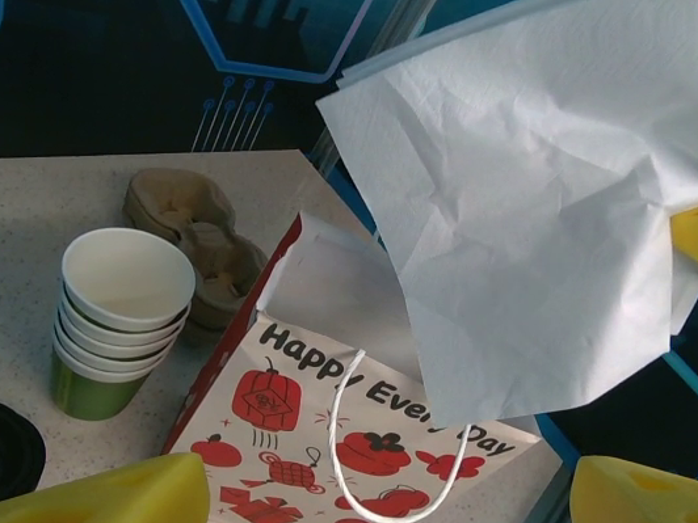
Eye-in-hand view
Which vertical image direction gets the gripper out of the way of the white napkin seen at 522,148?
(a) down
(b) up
a
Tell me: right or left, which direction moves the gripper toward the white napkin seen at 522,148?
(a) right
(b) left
a
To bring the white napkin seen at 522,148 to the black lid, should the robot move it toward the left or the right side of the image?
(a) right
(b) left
b
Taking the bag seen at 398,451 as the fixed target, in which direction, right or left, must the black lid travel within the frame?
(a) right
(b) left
a
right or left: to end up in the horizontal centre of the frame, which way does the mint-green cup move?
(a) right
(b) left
a
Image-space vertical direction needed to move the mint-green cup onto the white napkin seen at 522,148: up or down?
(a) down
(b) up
b
